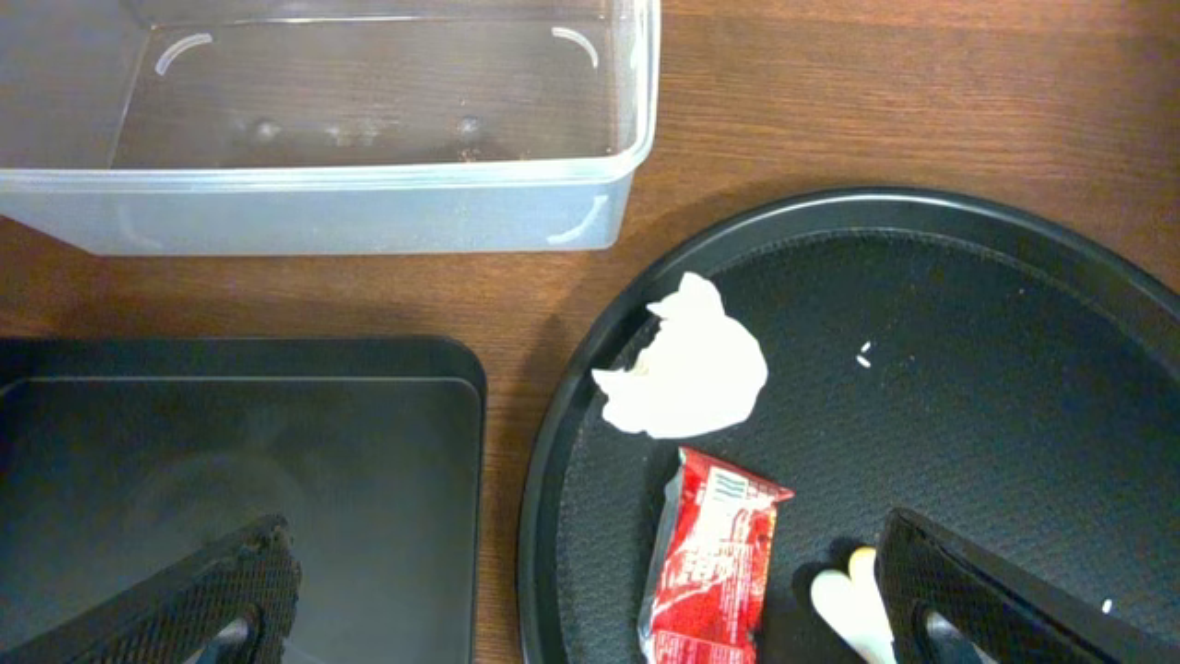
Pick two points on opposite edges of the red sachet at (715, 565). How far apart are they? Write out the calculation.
Physical span ≈ 5.2 cm
Edge pixels: (654, 552), (768, 576)
Span in pixels = √((768 − 654)² + (576 − 552)²) = 116 px
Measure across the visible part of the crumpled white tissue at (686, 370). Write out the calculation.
Physical span ≈ 7.3 cm
Edge pixels: (618, 428), (741, 324)
Span in pixels = √((741 − 618)² + (428 − 324)²) = 161 px
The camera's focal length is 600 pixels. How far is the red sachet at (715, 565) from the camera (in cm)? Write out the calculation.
Distance = focal length × physical span / span in pixels = 600 × 5.2 / 116 = 26.9 cm
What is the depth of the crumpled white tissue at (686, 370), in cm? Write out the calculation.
Distance = focal length × physical span / span in pixels = 600 × 7.3 / 161 = 27.2 cm
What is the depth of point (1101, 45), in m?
0.369
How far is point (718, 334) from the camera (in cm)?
26.0
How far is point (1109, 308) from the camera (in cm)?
30.5
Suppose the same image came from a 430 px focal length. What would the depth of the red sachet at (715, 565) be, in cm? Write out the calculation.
Distance = focal length × physical span / span in pixels = 430 × 5.2 / 116 = 19.3 cm
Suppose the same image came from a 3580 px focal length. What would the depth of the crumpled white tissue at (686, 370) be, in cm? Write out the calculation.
Distance = focal length × physical span / span in pixels = 3580 × 7.3 / 161 = 162.3 cm
